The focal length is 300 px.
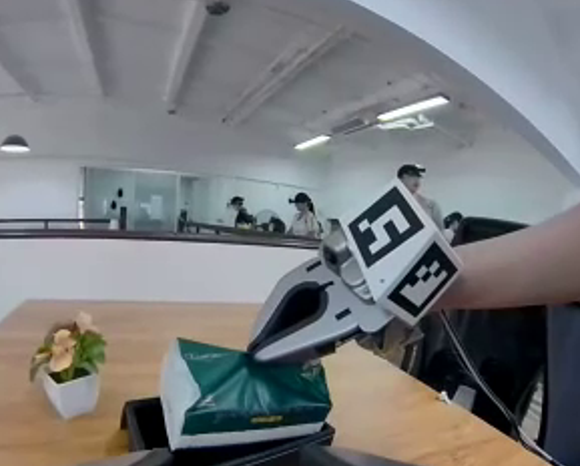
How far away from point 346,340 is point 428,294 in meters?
0.08

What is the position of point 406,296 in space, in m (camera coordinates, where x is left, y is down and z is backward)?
(-0.089, 0.045, -0.224)

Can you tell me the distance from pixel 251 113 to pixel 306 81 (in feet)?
4.42

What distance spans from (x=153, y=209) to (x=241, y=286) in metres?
4.99

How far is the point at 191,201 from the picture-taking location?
580.5 cm

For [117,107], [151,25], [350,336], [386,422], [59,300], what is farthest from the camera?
[117,107]

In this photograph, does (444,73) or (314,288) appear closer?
(314,288)

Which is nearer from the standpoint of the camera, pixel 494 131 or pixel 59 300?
pixel 59 300

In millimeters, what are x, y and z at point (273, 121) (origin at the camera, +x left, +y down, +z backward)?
(283, -2271, -6187)

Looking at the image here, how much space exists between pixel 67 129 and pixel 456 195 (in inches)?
262.00

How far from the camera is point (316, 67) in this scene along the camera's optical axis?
14.292 ft

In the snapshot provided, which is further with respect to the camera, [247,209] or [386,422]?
[247,209]

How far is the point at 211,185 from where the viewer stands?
19.543ft

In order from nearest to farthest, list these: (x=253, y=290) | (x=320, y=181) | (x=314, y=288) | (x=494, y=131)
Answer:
(x=314, y=288), (x=253, y=290), (x=494, y=131), (x=320, y=181)

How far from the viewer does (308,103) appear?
5.55 meters

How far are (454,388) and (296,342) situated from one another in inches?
39.24

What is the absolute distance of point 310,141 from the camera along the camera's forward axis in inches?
245.00

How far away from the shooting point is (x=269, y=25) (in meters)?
3.54

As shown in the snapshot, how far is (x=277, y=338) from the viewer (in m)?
0.26

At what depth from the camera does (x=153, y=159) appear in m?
5.38

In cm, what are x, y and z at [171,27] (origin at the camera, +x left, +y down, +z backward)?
(142.8, -280.8, -359.3)

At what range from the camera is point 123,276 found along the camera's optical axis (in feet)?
3.11

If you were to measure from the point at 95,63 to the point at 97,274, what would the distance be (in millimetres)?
4782
